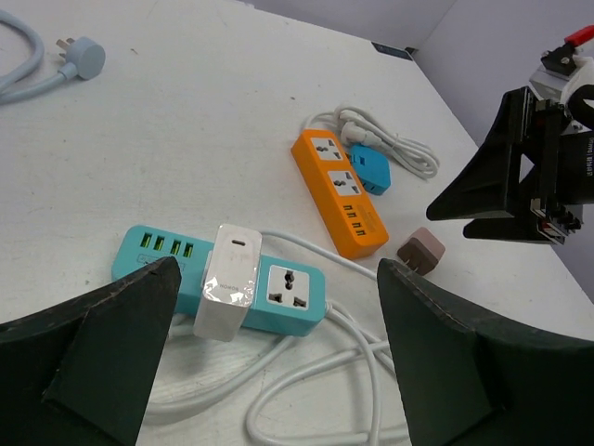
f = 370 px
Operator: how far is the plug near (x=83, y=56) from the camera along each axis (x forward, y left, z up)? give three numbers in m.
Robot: (0.347, 0.198, 0.164)
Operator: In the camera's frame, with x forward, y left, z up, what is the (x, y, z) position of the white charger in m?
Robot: (0.212, 0.033, -0.028)
